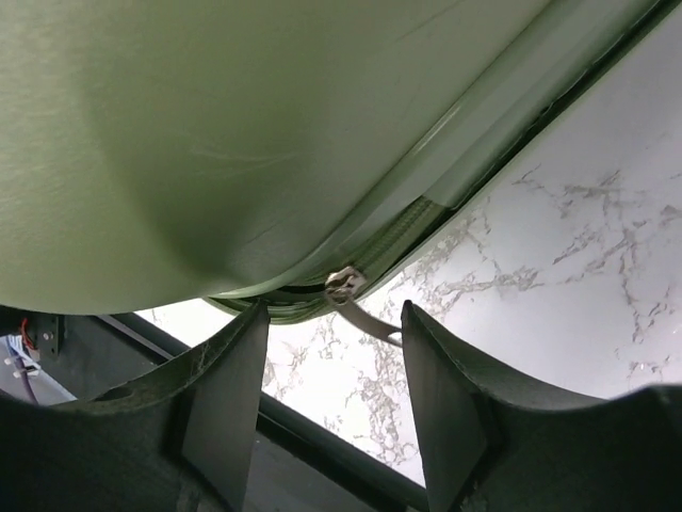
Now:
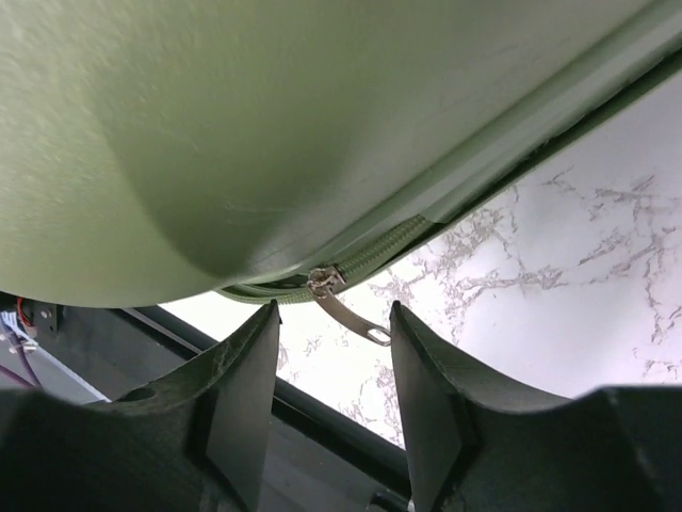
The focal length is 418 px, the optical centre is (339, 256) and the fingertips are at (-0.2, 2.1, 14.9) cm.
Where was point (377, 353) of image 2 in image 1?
[361, 364]
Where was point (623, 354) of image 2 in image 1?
[606, 356]
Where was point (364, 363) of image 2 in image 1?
[348, 375]
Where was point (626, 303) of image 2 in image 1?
[603, 301]
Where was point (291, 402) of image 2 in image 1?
[278, 420]
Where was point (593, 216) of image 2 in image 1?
[563, 213]
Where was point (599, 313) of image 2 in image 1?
[577, 313]
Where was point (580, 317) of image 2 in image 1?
[559, 318]
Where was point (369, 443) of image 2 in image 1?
[357, 462]
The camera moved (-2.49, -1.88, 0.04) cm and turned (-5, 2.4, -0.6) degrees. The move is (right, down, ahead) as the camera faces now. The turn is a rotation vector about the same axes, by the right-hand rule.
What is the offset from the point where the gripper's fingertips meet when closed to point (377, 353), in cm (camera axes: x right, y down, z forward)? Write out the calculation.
Same point in image 1: (361, 364)
Lens distortion: small
Without the rotation = (361, 364) rotated by (5, -2.4, 0.6) degrees = (342, 326)
Shift in x = 342 - 377 = -35 px
Pixels from centre = 342 - 339 = 3 px
Depth = (focal length * move right - pixels from centre * move ahead) / shift = (418 * (-2.49) - 3 * 0.04) / (-35) = (-1040.82 - 0.12) / (-35) = -1040.94 / (-35) = 29.7 cm
Right of the camera = (x - centre x) * depth / focal length = (377 - 339) * 29.7 / 418 = 2.7 cm
Down from the camera = (y - centre y) * depth / focal length = (353 - 256) * 29.7 / 418 = 6.9 cm
From the fingertips = (right, down, depth) - fingertips = (2.7, 6.9, 29.7) - (-0.2, 2.1, 14.9) = (2.9, 4.8, 14.8) cm
Between the fingers? no
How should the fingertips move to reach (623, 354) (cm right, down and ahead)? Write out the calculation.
Same point in image 1: (606, 356)
Lens distortion: small
Without the rotation = (606, 356) rotated by (5, -2.4, 0.6) degrees = (577, 319)
Shift in x = 577 - 623 = -46 px
Pixels from centre = 577 - 339 = 238 px
Depth = (focal length * move right - pixels from centre * move ahead) / shift = (418 * (-2.49) - 238 * 0.04) / (-46) = (-1040.82 - 9.52) / (-46) = -1050.34 / (-46) = 22.8 cm
Right of the camera ≈ 15.8 cm
Down from the camera ≈ 5.4 cm
From the fingertips = (right, down, depth) - fingertips = (15.8, 5.4, 22.8) - (-0.2, 2.1, 14.9) = (16.0, 3.3, 7.9) cm
Between the fingers? no
